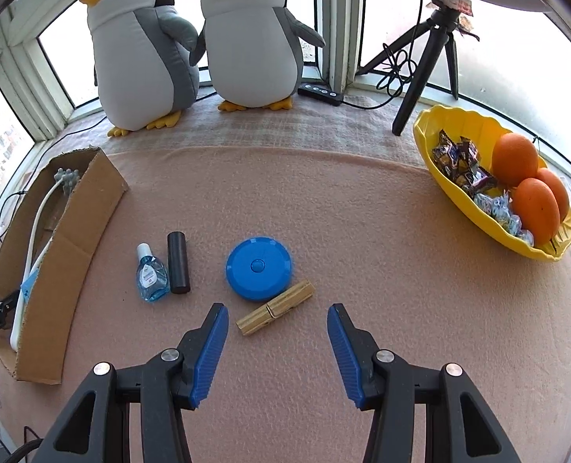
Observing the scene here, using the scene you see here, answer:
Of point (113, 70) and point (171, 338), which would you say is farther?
point (113, 70)

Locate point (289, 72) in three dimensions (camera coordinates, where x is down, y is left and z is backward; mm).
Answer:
(-200, -7, -257)

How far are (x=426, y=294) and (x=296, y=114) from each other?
0.26m

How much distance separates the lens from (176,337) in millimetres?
162

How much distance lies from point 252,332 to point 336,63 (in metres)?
0.35

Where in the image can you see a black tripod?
(429,49)

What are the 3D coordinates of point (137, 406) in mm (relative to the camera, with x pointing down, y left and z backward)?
(141, 120, -130)

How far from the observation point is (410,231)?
19.9cm

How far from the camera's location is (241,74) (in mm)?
254

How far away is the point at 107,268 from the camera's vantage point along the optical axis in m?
0.19

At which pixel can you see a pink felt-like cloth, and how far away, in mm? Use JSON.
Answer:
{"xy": [354, 218], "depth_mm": 207}

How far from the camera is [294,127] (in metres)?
0.28

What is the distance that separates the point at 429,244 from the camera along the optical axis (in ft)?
0.63

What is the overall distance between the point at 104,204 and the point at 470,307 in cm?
37.3

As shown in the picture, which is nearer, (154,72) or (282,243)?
(282,243)

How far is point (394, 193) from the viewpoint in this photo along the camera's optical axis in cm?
22.0

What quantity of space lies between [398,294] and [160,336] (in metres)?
0.19

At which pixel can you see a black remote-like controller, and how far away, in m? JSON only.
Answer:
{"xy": [320, 92], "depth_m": 0.307}

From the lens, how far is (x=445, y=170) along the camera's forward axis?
7.74 inches

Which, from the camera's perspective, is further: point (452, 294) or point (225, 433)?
point (452, 294)
